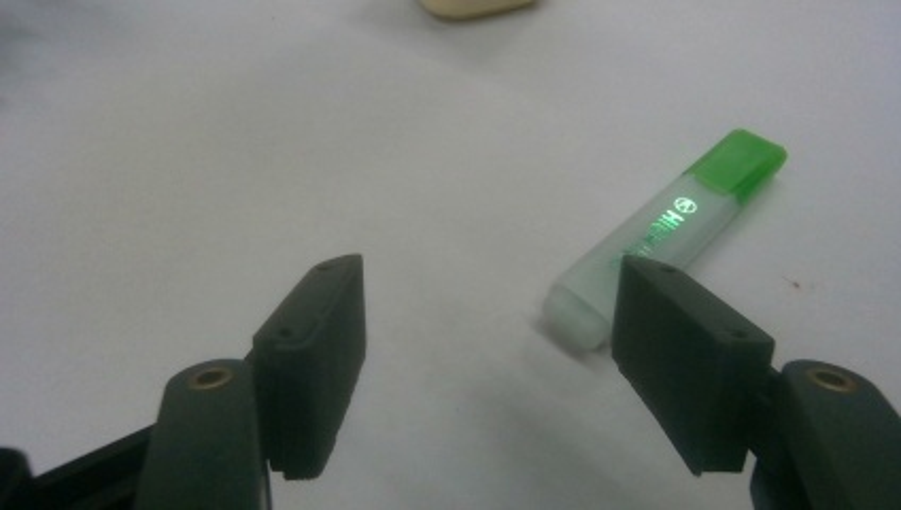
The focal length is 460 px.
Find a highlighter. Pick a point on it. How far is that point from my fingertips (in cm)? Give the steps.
Where the fingertips would meet: at (486, 281), depth ≈ 11.2 cm
Highlighter: at (681, 219), depth ≈ 16.6 cm
Ahead = object depth - fingertip depth = 16.6 - 11.2 = 5.4 cm
Right of the fingertips ≈ 7.5 cm
Down from the fingertips ≈ -1.9 cm
Straight-line distance = √(ahead² + right² + down²) = √(5.4² + 7.5² + (-1.9)²) = 9.4 cm
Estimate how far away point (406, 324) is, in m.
0.156
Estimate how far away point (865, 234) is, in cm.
17.3
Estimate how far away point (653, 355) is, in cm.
8.4
